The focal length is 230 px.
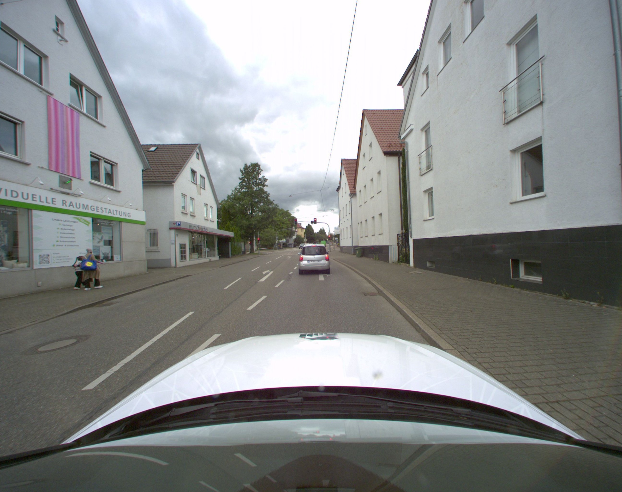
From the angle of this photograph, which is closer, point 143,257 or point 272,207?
point 143,257

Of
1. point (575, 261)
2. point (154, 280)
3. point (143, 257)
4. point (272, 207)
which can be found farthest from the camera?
point (272, 207)

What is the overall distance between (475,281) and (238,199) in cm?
4178

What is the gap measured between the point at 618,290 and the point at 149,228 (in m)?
23.1

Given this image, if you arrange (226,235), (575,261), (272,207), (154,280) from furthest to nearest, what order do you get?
(272,207), (226,235), (154,280), (575,261)

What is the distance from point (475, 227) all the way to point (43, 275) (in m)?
15.8

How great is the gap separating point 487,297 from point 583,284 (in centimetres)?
167

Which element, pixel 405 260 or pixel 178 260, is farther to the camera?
pixel 178 260

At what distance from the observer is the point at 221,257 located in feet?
104

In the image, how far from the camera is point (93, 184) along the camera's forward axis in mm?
11172

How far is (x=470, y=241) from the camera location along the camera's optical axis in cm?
807

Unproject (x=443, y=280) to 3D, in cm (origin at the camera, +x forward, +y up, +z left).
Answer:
(805, -123, -443)

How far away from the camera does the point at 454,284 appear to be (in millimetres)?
7295

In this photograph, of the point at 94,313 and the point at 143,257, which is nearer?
the point at 94,313

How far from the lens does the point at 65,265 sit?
9.68 meters

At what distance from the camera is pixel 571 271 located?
504cm

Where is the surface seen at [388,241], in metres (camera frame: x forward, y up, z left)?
(15.60, 0.20, -4.88)

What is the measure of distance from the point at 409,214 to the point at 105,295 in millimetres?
13404

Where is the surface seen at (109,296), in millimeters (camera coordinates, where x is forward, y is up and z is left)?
(7884, -1746, 6963)

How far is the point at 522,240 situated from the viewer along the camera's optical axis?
613 centimetres

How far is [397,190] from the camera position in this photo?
15522mm

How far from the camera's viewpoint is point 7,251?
8597 millimetres

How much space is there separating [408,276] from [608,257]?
5435mm
